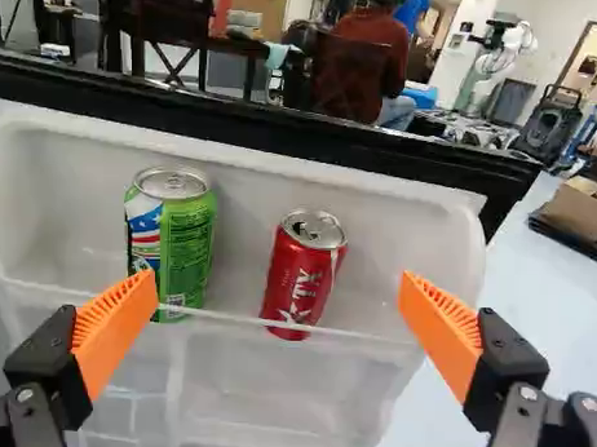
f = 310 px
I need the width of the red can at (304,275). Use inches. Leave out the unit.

1.9

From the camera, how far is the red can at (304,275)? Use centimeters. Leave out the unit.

22.4

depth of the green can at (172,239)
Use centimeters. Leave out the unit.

20.6

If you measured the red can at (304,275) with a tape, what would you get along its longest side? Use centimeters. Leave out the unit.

9.2

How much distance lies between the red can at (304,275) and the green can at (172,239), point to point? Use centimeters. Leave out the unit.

9.5

